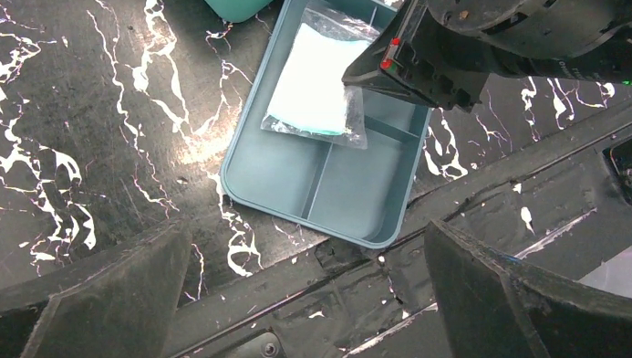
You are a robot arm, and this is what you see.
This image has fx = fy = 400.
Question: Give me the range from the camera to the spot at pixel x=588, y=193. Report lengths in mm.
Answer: about 433 millimeters

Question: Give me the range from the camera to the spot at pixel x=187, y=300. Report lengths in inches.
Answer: about 12.2 inches

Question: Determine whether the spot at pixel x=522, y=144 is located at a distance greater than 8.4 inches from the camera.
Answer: yes

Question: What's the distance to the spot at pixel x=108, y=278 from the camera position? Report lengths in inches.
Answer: about 3.5 inches

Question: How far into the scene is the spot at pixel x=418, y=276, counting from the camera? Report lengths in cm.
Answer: about 36.7 centimeters

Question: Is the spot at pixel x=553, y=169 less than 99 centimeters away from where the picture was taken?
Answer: yes

